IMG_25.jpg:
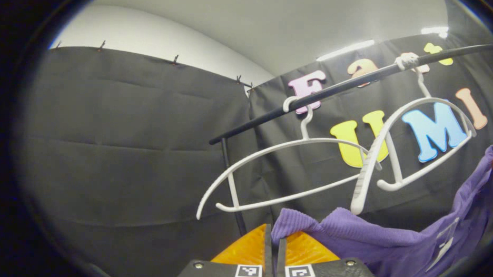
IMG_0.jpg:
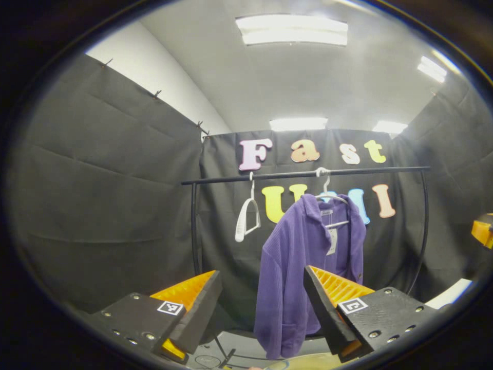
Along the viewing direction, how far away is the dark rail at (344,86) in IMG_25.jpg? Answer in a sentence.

I'd estimate 234 mm.

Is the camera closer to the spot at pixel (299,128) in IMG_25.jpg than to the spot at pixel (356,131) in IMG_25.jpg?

Nope.

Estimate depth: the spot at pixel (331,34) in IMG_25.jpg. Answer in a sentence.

It's 1880 mm away.

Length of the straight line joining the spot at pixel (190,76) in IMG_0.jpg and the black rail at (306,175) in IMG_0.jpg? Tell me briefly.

Roughly 2188 mm.

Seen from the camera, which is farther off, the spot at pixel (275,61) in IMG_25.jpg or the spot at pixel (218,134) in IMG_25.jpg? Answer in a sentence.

It's the spot at pixel (275,61) in IMG_25.jpg.

